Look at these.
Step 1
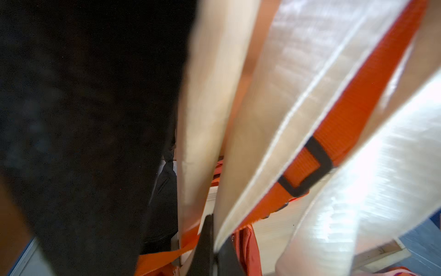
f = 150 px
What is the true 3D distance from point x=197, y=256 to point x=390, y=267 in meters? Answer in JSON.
{"value_m": 0.568}
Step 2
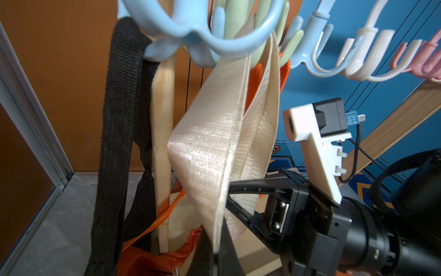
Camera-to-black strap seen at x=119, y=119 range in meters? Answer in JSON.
{"value_m": 0.093}
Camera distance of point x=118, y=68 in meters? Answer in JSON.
{"value_m": 0.082}
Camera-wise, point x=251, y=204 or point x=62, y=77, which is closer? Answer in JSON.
{"value": "point x=251, y=204"}
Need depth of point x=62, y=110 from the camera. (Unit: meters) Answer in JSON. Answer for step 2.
{"value_m": 0.405}
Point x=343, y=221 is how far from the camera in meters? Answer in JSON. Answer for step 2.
{"value_m": 0.122}
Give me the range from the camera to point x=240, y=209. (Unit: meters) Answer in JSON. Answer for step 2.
{"value_m": 0.167}
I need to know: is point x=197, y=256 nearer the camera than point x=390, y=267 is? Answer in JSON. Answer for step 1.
{"value": true}
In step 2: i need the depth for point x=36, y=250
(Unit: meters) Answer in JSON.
{"value_m": 0.350}
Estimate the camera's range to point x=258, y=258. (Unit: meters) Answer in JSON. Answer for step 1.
{"value_m": 0.256}
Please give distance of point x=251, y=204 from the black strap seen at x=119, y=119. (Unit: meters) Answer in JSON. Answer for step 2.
{"value_m": 0.150}
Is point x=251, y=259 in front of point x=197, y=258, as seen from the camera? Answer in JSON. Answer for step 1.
{"value": false}
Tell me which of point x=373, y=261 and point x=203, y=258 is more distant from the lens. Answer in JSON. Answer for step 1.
{"value": "point x=373, y=261"}
